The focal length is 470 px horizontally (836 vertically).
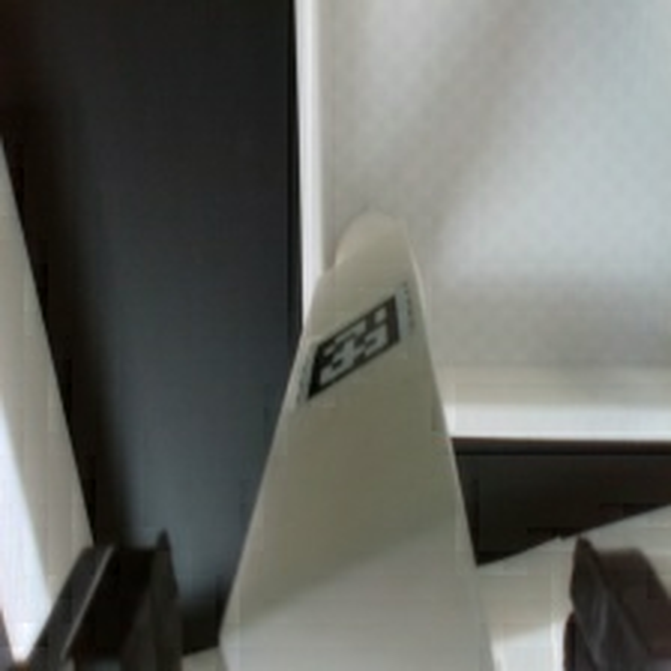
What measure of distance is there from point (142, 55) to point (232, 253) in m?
0.05

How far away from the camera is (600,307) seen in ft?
0.61

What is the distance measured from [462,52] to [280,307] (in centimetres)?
8.9

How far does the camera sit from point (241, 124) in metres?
0.18

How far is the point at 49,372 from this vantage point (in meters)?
0.20

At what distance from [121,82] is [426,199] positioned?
0.393 ft

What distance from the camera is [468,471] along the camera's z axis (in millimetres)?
202

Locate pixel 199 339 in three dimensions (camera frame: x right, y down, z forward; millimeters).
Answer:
(-59, 2, 197)

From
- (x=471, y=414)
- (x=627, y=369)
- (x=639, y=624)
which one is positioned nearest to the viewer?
(x=639, y=624)

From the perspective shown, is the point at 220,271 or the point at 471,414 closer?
the point at 471,414

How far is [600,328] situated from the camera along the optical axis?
0.19 m

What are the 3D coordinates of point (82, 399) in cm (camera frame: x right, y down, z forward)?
(-11.0, 1.7, 20.3)

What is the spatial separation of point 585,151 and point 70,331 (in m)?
0.21

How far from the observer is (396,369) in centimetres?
8.6

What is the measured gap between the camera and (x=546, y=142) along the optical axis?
17.8 cm

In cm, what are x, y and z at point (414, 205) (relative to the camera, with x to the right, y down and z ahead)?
(2.9, -2.7, 18.3)

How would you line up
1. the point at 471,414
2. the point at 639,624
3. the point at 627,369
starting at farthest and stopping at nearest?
1. the point at 627,369
2. the point at 471,414
3. the point at 639,624

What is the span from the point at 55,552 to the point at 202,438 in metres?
0.06

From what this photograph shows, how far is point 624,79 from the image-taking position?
17.3 cm

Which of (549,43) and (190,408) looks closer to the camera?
(549,43)

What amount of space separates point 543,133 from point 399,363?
12.0cm

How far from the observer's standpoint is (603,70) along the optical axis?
17.3 centimetres
